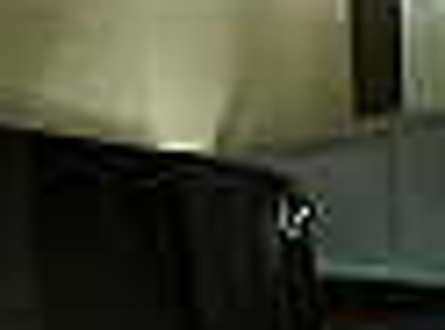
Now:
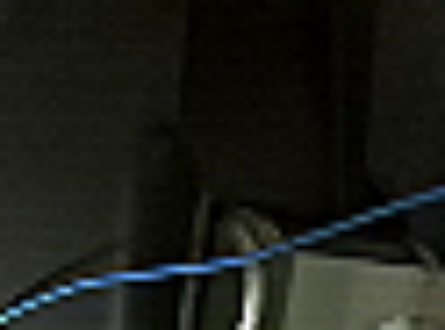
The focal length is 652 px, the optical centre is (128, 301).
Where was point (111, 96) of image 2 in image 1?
out of view
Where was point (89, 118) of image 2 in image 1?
out of view
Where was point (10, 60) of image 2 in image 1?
out of view
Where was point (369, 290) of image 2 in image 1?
out of view
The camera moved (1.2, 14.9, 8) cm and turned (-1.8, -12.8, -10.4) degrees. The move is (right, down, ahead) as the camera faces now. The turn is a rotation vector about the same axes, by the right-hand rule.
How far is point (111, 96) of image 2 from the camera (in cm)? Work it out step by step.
In image 1: out of view, so can't triangulate
Depth by eye ≈ 44.1 cm
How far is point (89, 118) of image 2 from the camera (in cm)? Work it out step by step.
In image 1: out of view, so can't triangulate
Depth by eye ≈ 43.5 cm
